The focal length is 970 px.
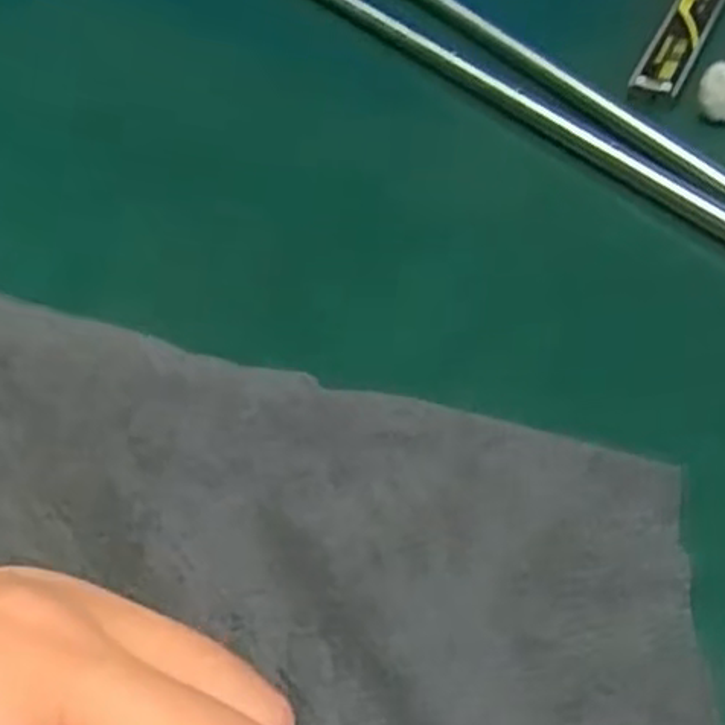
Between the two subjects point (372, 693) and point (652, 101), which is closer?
point (372, 693)

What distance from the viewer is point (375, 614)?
179 mm

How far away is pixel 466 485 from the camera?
20.3 centimetres

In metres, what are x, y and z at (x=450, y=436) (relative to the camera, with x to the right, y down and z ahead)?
(0.019, 0.016, 0.207)

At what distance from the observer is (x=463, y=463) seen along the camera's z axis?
0.205 metres

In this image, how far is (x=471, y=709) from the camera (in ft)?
0.556

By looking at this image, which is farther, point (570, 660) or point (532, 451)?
point (532, 451)

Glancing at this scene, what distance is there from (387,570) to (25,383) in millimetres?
91

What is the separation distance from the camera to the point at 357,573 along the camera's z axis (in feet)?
0.609

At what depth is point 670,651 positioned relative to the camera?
0.582ft

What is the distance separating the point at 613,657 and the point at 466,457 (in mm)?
51

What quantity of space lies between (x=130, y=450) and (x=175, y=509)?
0.055 ft

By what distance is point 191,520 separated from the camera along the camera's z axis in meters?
0.193

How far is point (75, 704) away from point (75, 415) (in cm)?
9.8

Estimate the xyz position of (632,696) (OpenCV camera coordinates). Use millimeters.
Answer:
(49, 61, 172)

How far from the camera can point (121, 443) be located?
0.202 metres

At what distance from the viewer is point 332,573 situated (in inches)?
7.30

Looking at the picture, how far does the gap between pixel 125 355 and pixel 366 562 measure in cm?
7.1

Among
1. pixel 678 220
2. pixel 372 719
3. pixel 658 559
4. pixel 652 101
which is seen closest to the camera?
pixel 372 719

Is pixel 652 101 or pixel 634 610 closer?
pixel 634 610

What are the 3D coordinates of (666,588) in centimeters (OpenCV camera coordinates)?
(6.0, 4.5, 18.7)

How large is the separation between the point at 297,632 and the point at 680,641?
0.237ft

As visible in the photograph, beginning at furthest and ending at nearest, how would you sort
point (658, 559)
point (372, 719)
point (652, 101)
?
point (652, 101) > point (658, 559) > point (372, 719)
